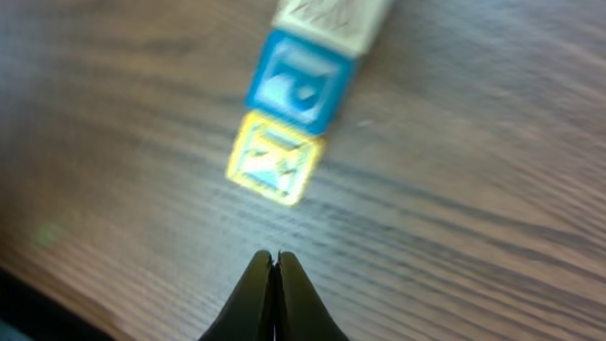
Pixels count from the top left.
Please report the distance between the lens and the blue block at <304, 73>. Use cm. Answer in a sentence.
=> The blue block at <304, 73> is at a depth of 12.2 cm.
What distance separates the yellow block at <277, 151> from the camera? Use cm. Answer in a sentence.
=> The scene depth at the yellow block at <277, 151> is 13.4 cm.
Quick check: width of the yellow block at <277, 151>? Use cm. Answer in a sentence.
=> The yellow block at <277, 151> is roughly 3.1 cm across.
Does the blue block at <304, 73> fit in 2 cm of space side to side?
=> no
